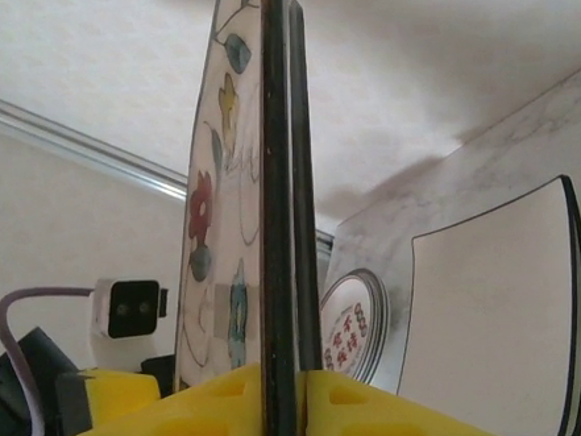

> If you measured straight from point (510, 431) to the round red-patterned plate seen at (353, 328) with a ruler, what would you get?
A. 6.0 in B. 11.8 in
B
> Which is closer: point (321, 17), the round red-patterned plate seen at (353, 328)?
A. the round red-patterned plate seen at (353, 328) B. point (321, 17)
B
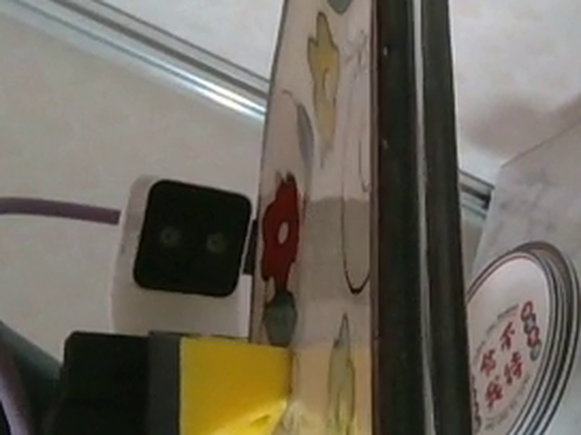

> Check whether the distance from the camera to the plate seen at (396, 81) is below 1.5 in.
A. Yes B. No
B
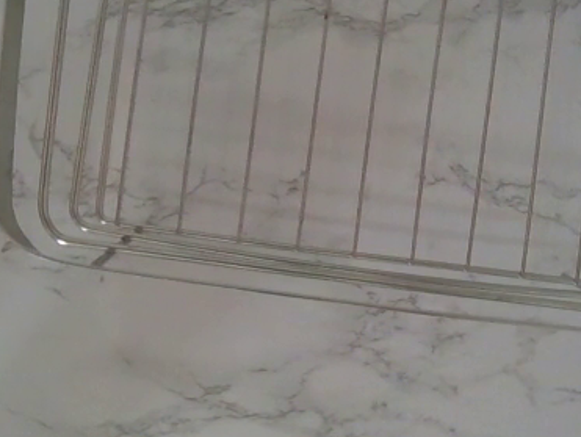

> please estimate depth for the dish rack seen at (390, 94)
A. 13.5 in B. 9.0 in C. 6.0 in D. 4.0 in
A
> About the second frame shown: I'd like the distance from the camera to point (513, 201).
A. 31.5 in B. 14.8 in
A
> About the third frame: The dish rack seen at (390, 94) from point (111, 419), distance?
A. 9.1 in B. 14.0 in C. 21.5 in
A
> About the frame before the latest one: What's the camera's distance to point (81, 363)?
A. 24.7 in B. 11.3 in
B
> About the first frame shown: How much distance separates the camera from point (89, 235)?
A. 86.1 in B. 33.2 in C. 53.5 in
B
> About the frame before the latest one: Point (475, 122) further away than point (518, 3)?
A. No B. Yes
B
